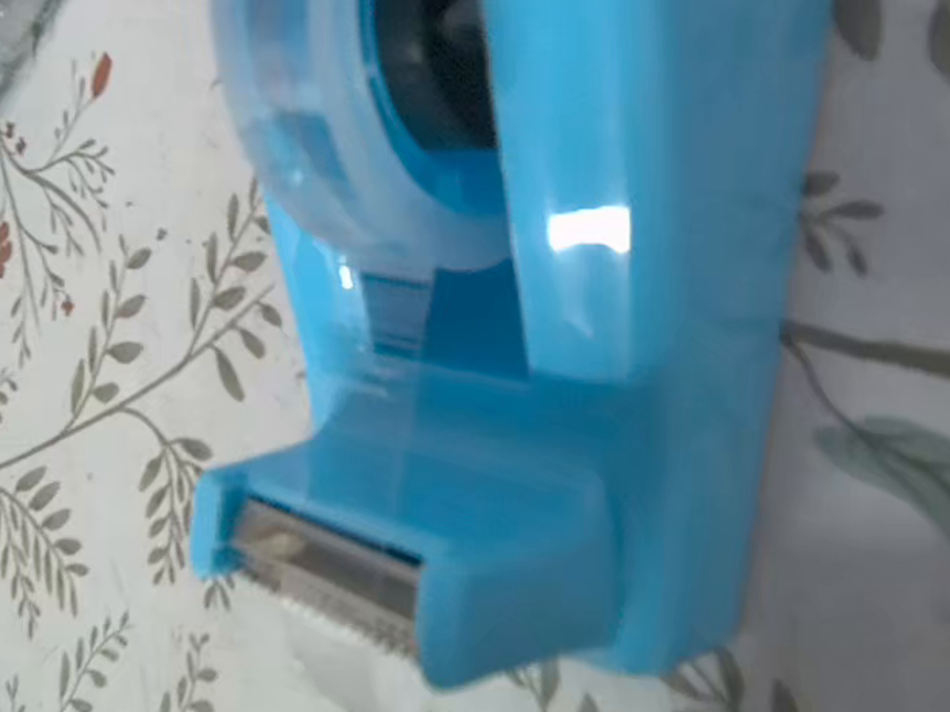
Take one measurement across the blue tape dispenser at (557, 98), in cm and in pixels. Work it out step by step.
Physical size: about 6.0 cm
Opposite edges: (215, 57), (814, 130)
Size in the image = sqrt((814 - 215)^2 + (130 - 57)^2) = 603 px
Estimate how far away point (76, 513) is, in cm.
18.4
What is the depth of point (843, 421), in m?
0.10
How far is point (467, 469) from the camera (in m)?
0.09
